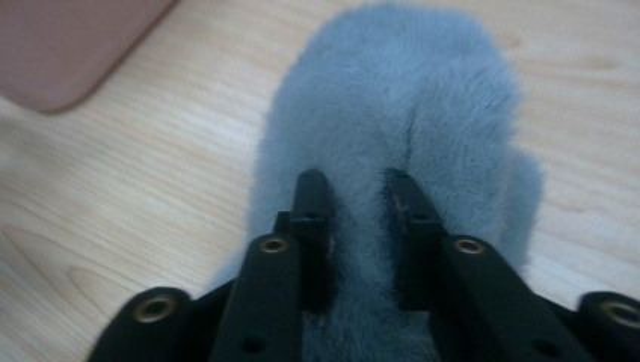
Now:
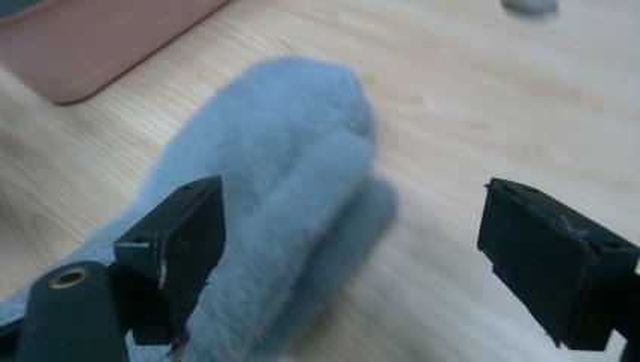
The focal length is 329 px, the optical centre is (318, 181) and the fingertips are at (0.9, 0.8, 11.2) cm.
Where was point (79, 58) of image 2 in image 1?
[64, 46]
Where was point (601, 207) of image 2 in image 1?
out of view
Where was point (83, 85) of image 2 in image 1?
[77, 81]
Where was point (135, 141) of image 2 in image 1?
[168, 147]
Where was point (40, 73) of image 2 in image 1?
[16, 75]
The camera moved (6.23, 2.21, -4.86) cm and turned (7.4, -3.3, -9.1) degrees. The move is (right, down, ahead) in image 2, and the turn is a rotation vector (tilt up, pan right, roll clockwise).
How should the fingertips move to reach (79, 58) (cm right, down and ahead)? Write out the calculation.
Same point in image 1: (64, 46)
Lens distortion: small
Corrected for the turn = (64, 46) rotated by (-7.4, 3.3, 9.1) degrees = (123, 64)
Parallax in x = 123 - 79 = 44 px
Pixels from centre = 123 - 318 = -195 px
Depth = (focal length · move right - pixels from centre · move ahead) / parallax = (329 · 6.23 - (-195) · (-4.86)) / 44 = (2049.67 - 947.7) / 44 = 1101.97 / 44 = 25.0 cm
Right of the camera ≈ -18.4 cm
Down from the camera ≈ -9.5 cm
From the fingertips = (right, down, depth) - fingertips = (-18.4, -9.5, 25.0) - (0.9, 0.8, 11.2) = (-19.3, -10.3, 13.8) cm
Between the fingers? no
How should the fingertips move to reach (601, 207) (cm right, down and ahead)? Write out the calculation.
Same point in image 1: out of view, so can't triangulate
Depth by eye ≈ 18.5 cm
Right of the camera ≈ 16.1 cm
Down from the camera ≈ 1.5 cm
From the fingertips = (right, down, depth) - fingertips = (16.1, 1.5, 18.5) - (0.9, 0.8, 11.2) = (15.2, 0.7, 7.3) cm
Between the fingers? no
